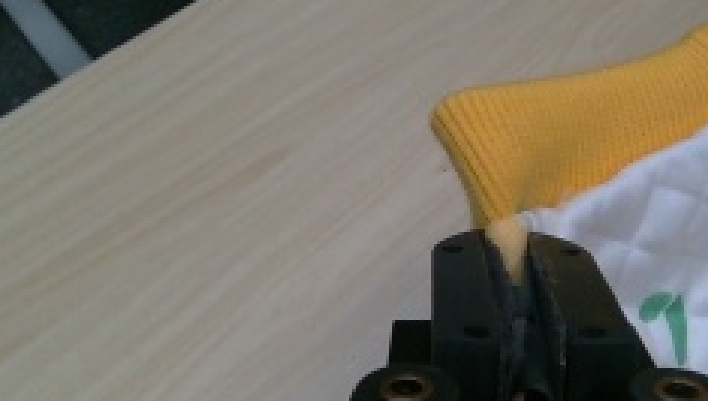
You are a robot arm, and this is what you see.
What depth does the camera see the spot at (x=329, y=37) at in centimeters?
about 32.8cm
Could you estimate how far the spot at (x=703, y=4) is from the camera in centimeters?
about 29.9cm
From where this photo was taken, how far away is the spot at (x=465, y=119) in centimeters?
about 10.2cm
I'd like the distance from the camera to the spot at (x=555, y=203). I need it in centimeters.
about 10.4cm
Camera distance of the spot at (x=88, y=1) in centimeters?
about 153.7cm
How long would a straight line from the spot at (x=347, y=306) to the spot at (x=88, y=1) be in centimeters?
about 148.3cm
